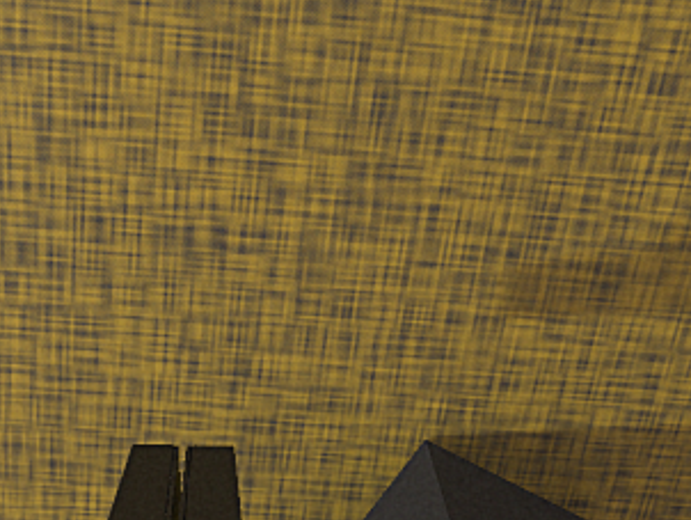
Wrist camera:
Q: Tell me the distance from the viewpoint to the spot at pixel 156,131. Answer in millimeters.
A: 174 millimeters
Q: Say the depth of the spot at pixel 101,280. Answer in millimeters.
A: 186 millimeters
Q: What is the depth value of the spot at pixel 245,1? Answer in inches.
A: 6.5 inches
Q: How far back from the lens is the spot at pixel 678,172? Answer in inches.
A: 7.4 inches
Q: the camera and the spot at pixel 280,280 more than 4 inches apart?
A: yes
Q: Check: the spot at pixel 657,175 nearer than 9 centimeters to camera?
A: no
